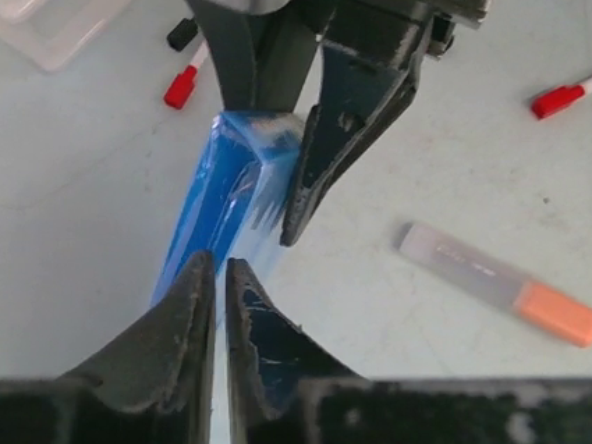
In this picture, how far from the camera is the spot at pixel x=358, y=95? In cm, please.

16.7 centimetres.

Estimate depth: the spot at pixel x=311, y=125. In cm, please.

19.2 centimetres.

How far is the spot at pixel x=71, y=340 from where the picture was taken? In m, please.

0.389 metres.

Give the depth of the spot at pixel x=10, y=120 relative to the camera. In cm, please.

44.6 centimetres.

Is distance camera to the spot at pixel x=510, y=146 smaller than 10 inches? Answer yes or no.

No.

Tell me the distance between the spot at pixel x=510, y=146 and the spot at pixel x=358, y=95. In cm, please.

28.3 centimetres.

